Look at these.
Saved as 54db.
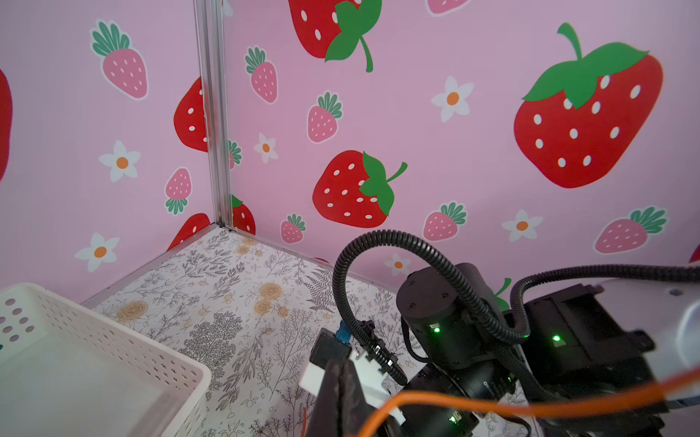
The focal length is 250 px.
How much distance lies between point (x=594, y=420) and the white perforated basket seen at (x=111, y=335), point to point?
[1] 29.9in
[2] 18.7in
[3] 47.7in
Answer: 2
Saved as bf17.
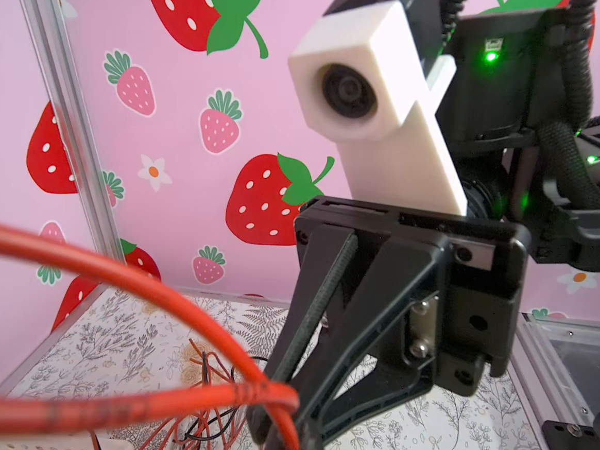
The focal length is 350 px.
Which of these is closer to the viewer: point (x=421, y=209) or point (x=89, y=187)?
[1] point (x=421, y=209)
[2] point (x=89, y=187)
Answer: 1
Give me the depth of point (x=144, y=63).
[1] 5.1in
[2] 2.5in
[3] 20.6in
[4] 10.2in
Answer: 3
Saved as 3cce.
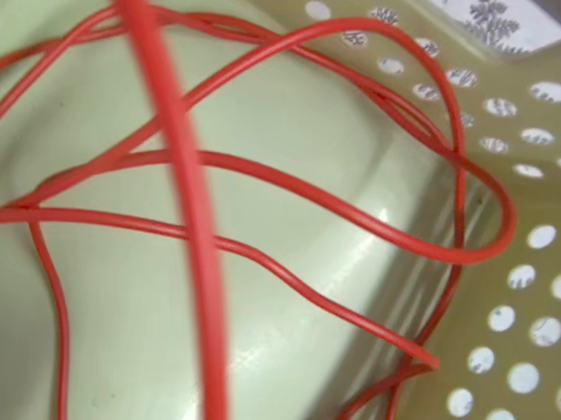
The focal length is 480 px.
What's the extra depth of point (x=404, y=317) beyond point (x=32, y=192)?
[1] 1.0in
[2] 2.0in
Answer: 2
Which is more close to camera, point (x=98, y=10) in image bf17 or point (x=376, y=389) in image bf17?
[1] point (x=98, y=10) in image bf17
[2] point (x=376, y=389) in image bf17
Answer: 2
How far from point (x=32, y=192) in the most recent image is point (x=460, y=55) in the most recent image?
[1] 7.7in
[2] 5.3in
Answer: 2
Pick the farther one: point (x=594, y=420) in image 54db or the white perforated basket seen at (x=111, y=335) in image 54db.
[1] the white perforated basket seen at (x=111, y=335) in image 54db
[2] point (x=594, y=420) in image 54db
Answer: 1
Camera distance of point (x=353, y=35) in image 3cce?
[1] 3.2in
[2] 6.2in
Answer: 2
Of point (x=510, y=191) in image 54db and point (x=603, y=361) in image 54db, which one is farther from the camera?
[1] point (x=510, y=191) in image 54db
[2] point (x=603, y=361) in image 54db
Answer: 1
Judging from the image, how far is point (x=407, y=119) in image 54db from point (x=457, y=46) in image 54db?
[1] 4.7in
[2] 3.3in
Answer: 1
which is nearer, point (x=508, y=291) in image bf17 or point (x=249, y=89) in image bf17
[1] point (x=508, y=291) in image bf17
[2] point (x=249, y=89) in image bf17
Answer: 1
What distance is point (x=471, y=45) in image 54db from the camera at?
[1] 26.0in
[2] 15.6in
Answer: 2
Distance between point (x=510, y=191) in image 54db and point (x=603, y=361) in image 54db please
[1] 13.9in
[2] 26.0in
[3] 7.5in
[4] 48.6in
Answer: 1
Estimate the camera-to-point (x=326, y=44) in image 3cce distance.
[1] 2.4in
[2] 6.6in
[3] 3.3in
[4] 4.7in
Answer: 2
